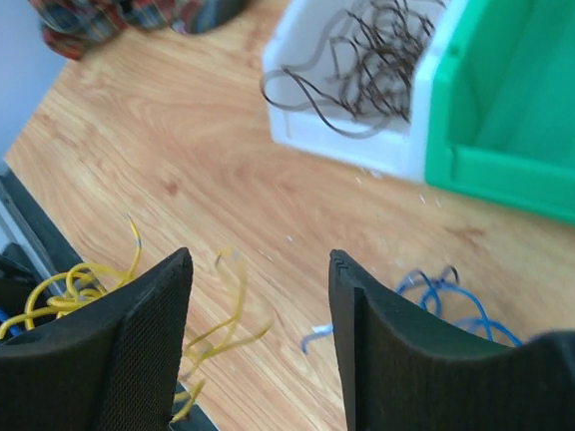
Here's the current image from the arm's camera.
Q: need distance the white bin at pixel (343, 150) to point (455, 317)
A rough figure will do.
A: 5 in
Q: How much distance separates the camera from point (553, 79)? A rough figure will do.
A: 10 in
Q: Can you see a green bin? (yes/no)
A: Yes
Q: For this image, is point (216, 175) less than 30 in away from the camera? (yes/no)
A: Yes
